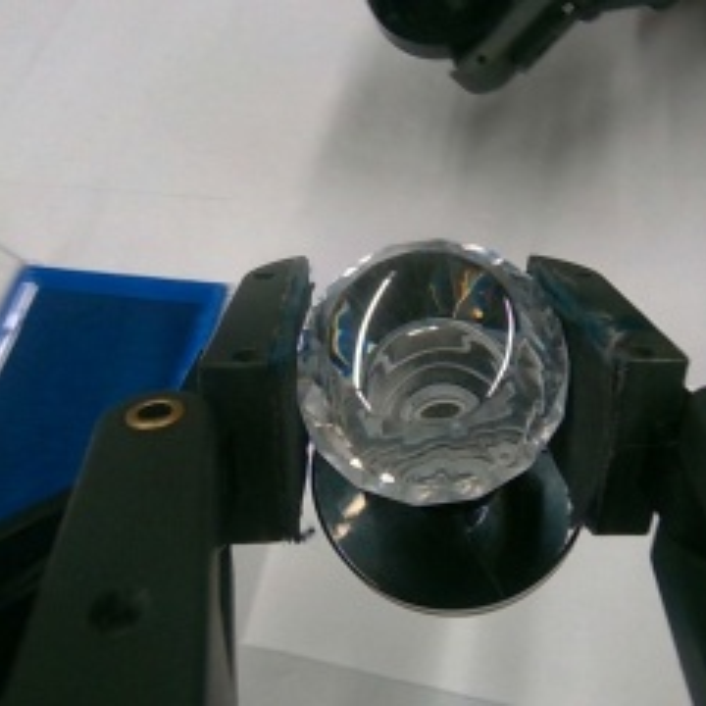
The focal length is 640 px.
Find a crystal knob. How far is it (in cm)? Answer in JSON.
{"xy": [430, 348], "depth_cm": 10.3}
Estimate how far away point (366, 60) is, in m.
0.297
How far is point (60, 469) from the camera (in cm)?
20.2
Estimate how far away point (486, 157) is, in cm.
26.1
